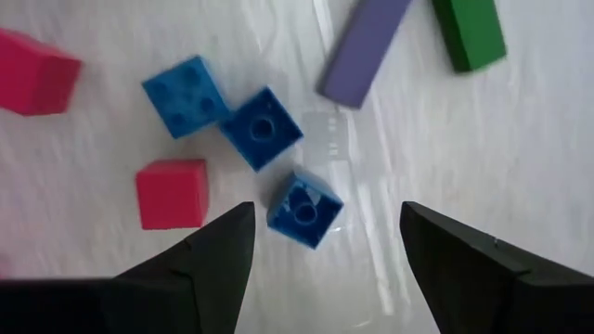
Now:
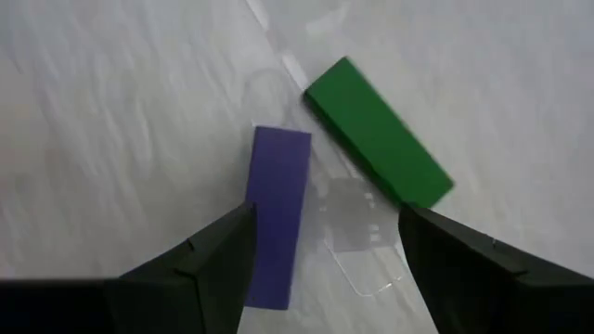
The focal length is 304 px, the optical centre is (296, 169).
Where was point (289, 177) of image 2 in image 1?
[389, 16]
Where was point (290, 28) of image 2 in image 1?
out of view
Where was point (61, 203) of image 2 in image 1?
out of view
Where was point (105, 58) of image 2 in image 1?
out of view
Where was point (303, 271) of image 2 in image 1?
[367, 103]
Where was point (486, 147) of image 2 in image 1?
[530, 51]
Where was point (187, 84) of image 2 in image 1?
out of view
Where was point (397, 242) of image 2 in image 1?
[440, 104]
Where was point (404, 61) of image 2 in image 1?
out of view
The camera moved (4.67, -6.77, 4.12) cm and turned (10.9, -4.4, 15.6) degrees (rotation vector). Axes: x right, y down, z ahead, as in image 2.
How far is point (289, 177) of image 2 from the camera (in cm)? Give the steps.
Same point in image 1: (389, 16)
Lens distortion: small
Without the rotation = (389, 16) rotated by (-10.9, 4.4, -15.6) degrees = (371, 59)
Shift in y = 59 - 177 = -118 px
Pixels from centre = 59 - 169 = -110 px
Depth = (focal length · move down - pixels from centre · move ahead) / shift = (304 · (-6.77) - (-110) · 4.12) / (-118) = (-2058.08 - (-453.2)) / (-118) = -1604.88 / (-118) = 13.6 cm
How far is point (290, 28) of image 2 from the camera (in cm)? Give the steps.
Same point in image 1: out of view, so can't triangulate
Estimated depth ≈ 14.6 cm
